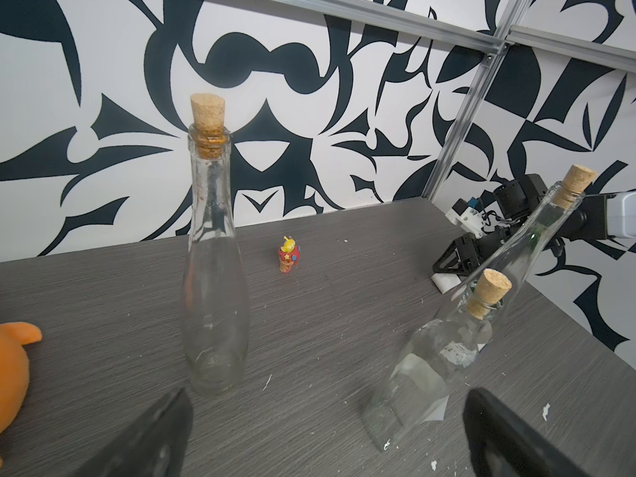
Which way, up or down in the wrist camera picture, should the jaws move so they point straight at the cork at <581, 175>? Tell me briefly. Up, in its own frame.
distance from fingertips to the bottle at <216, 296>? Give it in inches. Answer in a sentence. I estimate 8.1 inches.
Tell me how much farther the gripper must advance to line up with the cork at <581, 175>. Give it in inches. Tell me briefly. 8.1 inches forward.
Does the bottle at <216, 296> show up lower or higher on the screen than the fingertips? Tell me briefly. The bottle at <216, 296> is higher in the picture.
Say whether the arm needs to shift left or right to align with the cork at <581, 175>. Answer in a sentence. That's right.
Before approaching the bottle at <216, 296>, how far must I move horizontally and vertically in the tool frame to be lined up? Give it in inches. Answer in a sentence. It's 4.0 inches left and 3.1 inches down.
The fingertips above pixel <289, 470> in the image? Yes.
